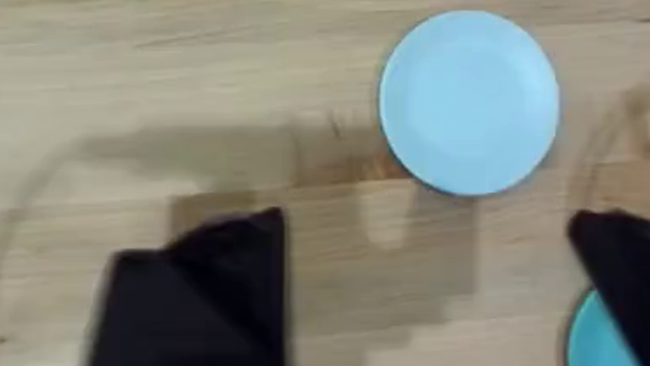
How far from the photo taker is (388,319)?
39.9 centimetres

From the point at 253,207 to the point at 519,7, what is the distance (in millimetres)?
213

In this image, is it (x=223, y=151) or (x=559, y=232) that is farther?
(x=559, y=232)

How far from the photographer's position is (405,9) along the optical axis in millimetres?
405

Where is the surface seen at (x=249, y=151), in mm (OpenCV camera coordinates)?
(-46, -19, 387)

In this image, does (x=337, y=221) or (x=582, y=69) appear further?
(x=582, y=69)

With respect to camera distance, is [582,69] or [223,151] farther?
[582,69]

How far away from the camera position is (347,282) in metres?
0.395

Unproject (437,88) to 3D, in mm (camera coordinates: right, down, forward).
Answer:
(69, -59, 403)

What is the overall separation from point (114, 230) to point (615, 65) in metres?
0.335

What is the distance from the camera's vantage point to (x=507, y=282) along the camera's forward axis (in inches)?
16.21

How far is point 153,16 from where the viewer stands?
1.244 ft

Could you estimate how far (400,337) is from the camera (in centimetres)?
40.0

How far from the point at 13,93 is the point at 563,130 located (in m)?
0.341

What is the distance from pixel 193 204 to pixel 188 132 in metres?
0.044

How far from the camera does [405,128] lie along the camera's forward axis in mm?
399

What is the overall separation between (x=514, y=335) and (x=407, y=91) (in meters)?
0.168

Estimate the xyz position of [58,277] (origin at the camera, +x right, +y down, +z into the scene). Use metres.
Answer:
(-0.157, 0.056, 0.367)

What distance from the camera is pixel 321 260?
392 mm

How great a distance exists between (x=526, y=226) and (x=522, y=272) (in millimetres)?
29

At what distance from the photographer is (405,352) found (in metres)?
0.400
